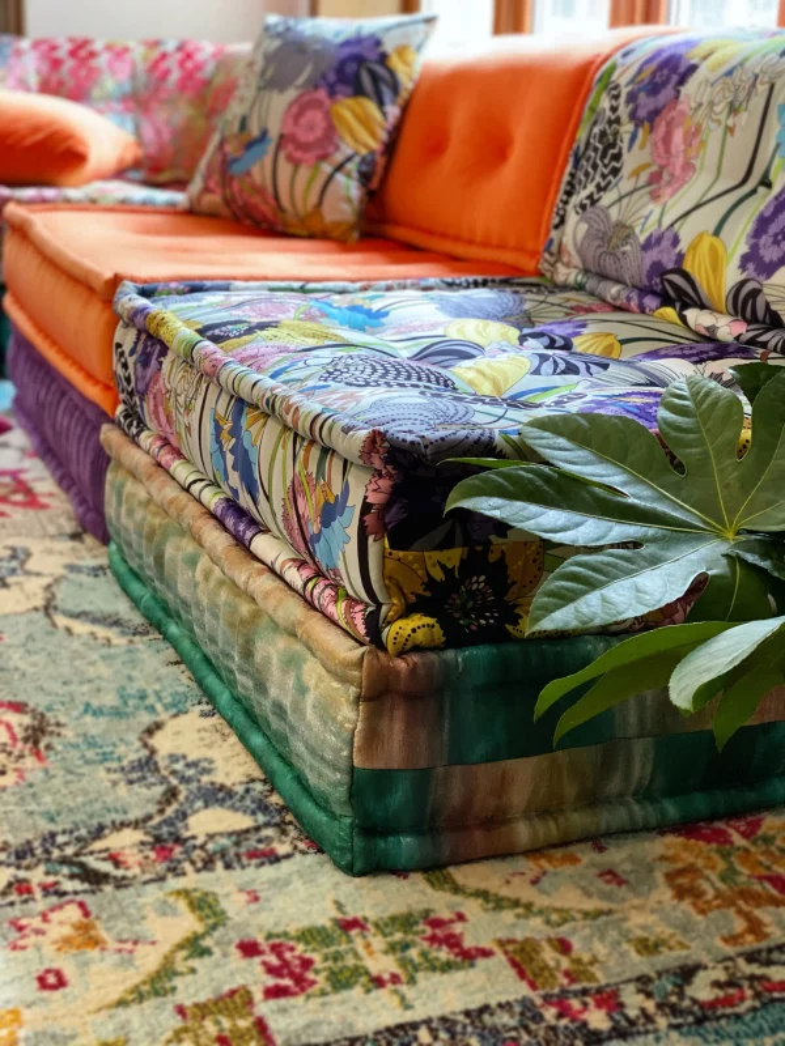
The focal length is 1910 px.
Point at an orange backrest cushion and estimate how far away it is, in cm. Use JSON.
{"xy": [491, 147], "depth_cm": 332.2}
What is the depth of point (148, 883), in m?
2.282
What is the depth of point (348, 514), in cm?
225.5
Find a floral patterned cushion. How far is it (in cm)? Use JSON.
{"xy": [312, 123], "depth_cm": 354.1}
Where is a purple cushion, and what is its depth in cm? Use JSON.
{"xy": [60, 430], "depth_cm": 334.5}
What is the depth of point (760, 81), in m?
2.730
